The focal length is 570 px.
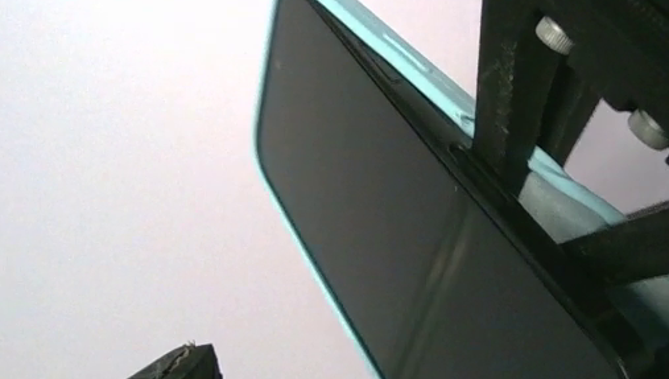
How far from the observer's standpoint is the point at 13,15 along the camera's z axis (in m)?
0.376

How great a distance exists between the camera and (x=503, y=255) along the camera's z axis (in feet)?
0.329

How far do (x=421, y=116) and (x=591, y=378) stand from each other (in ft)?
0.194

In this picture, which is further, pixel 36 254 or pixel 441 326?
pixel 36 254

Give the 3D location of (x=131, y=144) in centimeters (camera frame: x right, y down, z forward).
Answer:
(-13.0, -3.0, 39.4)

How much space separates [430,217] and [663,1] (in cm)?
6.6

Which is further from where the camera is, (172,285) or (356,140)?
(172,285)

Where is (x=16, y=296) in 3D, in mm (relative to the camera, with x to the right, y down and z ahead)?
(-214, 72, 427)

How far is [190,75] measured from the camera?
0.379 meters

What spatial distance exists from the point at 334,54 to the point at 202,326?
1.066 ft

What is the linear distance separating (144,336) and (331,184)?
12.72 inches

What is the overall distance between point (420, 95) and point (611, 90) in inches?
2.09

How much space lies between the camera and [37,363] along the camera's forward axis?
1.447ft

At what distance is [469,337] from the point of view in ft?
0.371

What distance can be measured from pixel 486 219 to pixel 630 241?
0.088 feet

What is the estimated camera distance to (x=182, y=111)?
0.386 m

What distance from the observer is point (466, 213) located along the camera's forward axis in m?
0.107

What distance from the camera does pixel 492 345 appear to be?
0.107 metres

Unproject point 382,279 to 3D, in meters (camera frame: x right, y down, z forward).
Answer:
(0.012, 0.022, 0.139)

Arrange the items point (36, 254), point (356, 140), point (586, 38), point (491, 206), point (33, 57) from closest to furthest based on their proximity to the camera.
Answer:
point (586, 38), point (491, 206), point (356, 140), point (33, 57), point (36, 254)

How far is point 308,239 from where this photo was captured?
0.565 feet

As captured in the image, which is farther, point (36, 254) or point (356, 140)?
point (36, 254)

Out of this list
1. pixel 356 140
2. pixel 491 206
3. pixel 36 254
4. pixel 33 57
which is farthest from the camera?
pixel 36 254
